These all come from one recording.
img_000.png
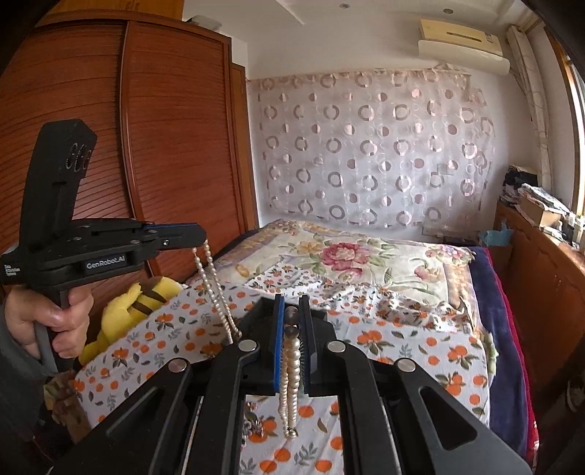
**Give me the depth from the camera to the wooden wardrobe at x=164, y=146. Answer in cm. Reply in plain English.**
From the look of it, the wooden wardrobe at x=164, y=146 is 85.5cm from the camera.

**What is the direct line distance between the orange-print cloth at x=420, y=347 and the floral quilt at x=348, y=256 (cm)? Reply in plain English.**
The straight-line distance between the orange-print cloth at x=420, y=347 and the floral quilt at x=348, y=256 is 87.9cm.

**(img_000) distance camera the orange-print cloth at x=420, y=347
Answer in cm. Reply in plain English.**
The distance from the camera to the orange-print cloth at x=420, y=347 is 31.4cm.

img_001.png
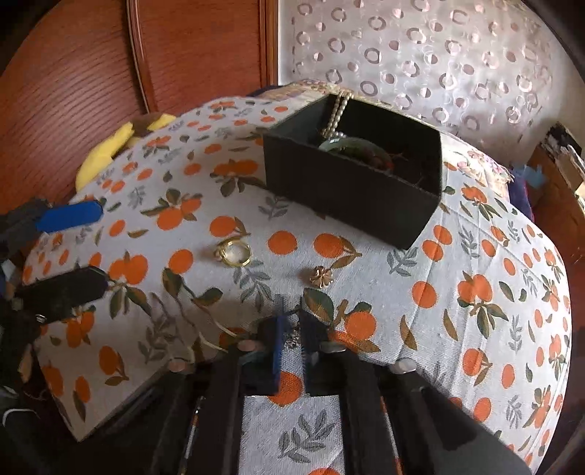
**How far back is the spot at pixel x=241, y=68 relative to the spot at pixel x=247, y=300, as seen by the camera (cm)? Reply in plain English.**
The distance from the camera to the spot at pixel x=241, y=68 exceeds that to the spot at pixel x=247, y=300 by 70.7cm.

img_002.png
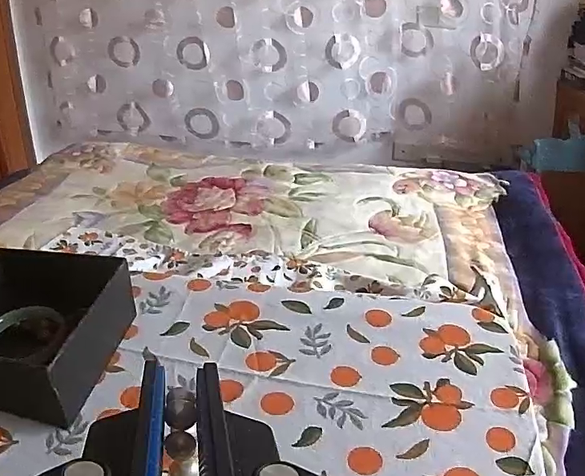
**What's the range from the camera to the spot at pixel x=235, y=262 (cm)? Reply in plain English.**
The spot at pixel x=235, y=262 is at a depth of 94.7cm.

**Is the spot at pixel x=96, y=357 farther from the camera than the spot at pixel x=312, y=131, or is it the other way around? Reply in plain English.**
Seen from the camera, of the spot at pixel x=96, y=357 and the spot at pixel x=312, y=131 the further one is the spot at pixel x=312, y=131.

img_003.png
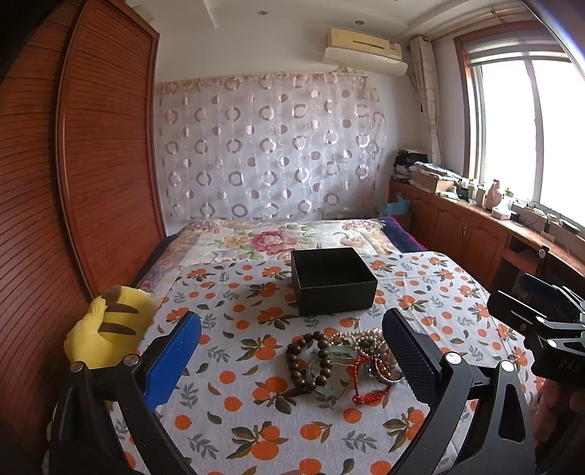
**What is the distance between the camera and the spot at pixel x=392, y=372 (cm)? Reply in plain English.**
The camera is separated from the spot at pixel x=392, y=372 by 24.2cm.

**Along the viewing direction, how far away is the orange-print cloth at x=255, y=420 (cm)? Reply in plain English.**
The scene depth at the orange-print cloth at x=255, y=420 is 19.1cm.

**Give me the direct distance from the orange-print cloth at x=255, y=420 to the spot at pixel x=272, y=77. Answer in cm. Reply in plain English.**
Between the orange-print cloth at x=255, y=420 and the spot at pixel x=272, y=77, the distance is 236.3cm.

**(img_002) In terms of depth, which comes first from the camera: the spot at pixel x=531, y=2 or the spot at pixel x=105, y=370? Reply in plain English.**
Out of the spot at pixel x=531, y=2 and the spot at pixel x=105, y=370, closest to the camera is the spot at pixel x=105, y=370.

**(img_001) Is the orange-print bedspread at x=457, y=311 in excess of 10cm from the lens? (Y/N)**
Y.

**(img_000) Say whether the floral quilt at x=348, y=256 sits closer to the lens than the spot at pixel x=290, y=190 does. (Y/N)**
Y.

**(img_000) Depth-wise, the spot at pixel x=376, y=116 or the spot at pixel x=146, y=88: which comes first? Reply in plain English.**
The spot at pixel x=376, y=116 and the spot at pixel x=146, y=88 differ in depth, and the closer of them is the spot at pixel x=146, y=88.

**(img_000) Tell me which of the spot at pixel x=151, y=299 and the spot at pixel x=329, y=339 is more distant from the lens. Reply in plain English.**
When the spot at pixel x=151, y=299 and the spot at pixel x=329, y=339 are compared by camera distance, the farther is the spot at pixel x=151, y=299.

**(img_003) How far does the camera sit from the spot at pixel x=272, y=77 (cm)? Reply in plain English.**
The camera is separated from the spot at pixel x=272, y=77 by 168.5cm.

